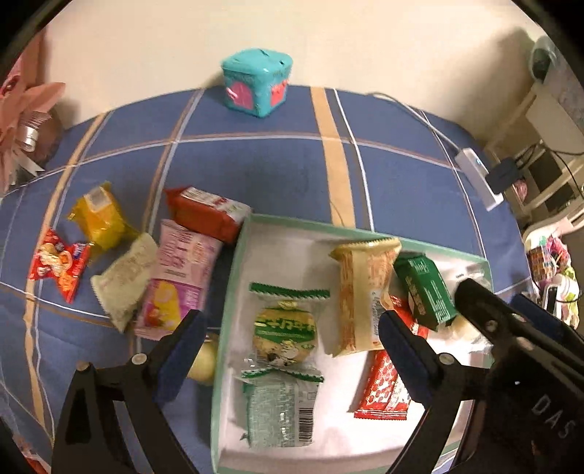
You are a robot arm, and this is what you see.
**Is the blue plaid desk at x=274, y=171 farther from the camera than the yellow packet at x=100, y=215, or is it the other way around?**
The blue plaid desk is farther.

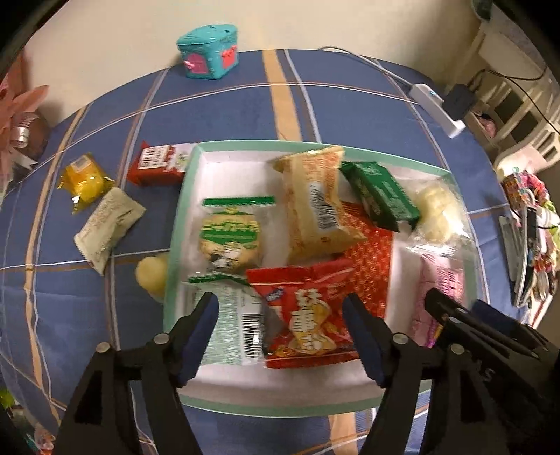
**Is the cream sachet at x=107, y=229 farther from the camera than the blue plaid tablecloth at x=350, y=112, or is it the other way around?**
The blue plaid tablecloth is farther.

